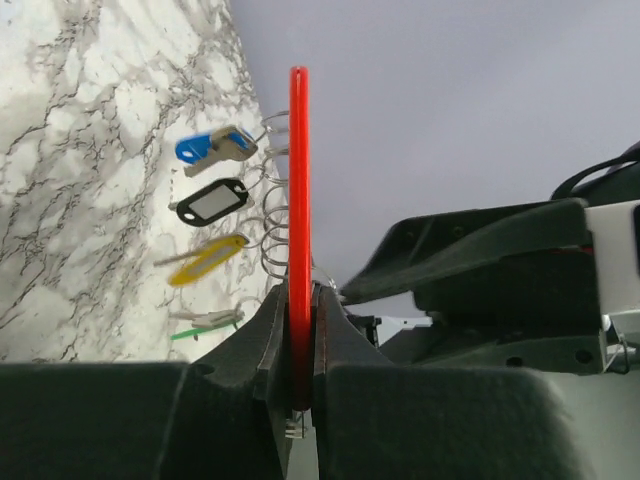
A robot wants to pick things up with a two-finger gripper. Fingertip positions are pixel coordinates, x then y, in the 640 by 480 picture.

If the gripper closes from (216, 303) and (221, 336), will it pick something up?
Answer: Yes

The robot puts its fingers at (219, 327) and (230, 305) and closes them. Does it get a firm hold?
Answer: No

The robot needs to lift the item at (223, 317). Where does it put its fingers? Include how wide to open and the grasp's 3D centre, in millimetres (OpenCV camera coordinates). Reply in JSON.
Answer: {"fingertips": [[210, 295], [216, 347]], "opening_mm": 52, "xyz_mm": [-110, 76, 391]}

